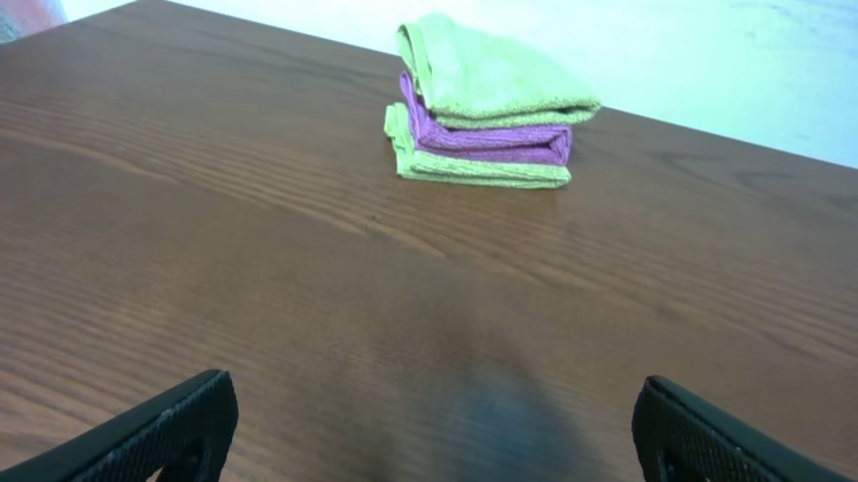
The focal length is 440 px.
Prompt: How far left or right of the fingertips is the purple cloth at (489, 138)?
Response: 49mm to the right

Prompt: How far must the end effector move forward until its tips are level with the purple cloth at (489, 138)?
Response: roughly 297mm

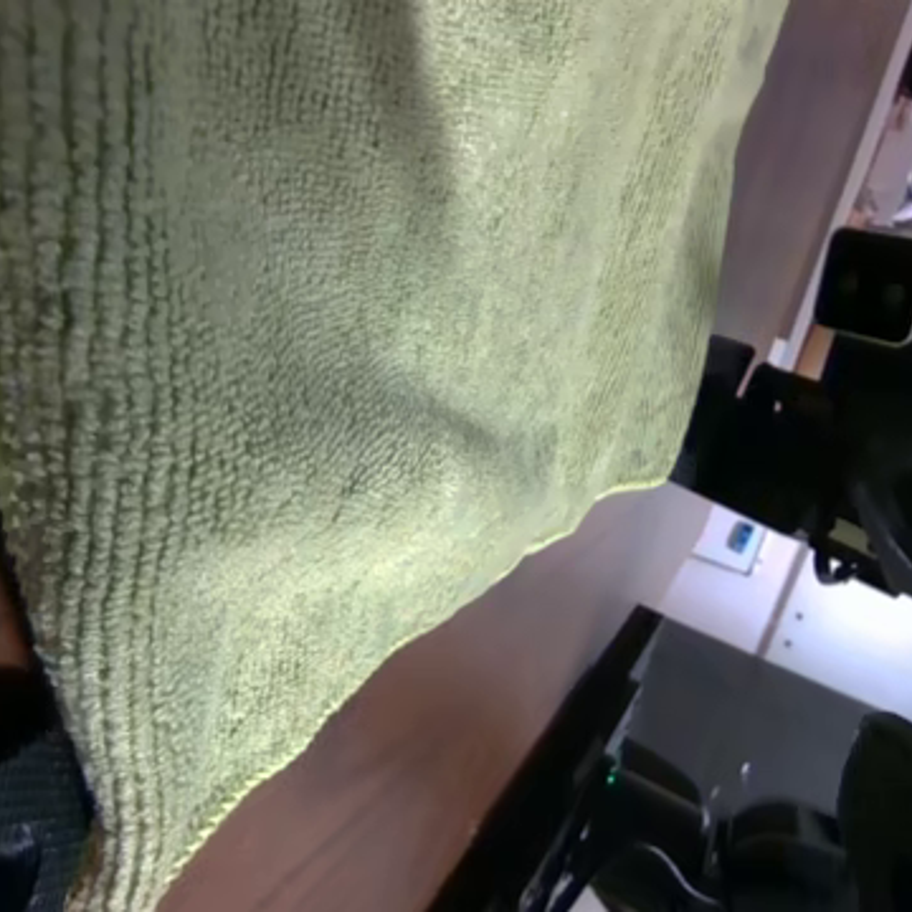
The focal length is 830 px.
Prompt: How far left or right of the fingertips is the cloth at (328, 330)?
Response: 17mm to the left

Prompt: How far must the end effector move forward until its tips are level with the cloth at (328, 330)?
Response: roughly 38mm

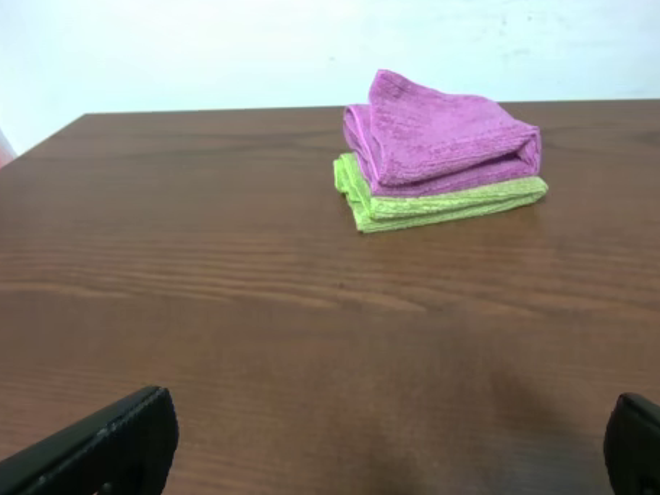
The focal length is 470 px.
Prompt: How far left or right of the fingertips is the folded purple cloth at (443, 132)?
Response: 45mm to the right

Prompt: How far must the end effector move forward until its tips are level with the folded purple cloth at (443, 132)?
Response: roughly 310mm

